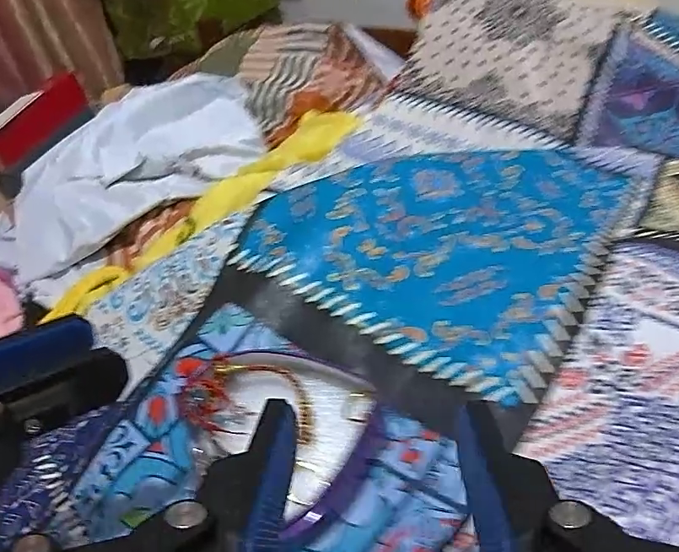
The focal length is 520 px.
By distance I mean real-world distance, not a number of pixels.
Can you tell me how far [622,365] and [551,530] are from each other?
0.700ft

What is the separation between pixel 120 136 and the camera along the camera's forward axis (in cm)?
78.0

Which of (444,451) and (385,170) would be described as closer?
(444,451)

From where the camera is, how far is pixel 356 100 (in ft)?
3.067

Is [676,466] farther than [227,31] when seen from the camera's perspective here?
No

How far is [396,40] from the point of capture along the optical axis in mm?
930

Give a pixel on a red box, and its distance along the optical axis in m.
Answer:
(36, 126), 0.997 m

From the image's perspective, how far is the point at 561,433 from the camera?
0.231 meters

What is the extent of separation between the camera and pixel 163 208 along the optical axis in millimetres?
680

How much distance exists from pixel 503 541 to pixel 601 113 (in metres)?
0.547

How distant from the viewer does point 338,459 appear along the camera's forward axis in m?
0.219

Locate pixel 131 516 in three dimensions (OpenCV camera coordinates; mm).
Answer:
(-111, 125, 238)

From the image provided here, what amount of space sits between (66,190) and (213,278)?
511mm

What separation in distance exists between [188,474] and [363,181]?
0.223 m

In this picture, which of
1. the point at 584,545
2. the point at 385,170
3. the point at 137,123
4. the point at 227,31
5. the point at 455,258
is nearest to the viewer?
the point at 584,545

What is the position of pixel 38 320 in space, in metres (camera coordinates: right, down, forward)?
(-0.382, 0.053, 0.580)

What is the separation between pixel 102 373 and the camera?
13.9 centimetres

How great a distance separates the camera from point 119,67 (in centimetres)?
162.7

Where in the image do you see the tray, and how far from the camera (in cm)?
(340, 476), 21.4 cm
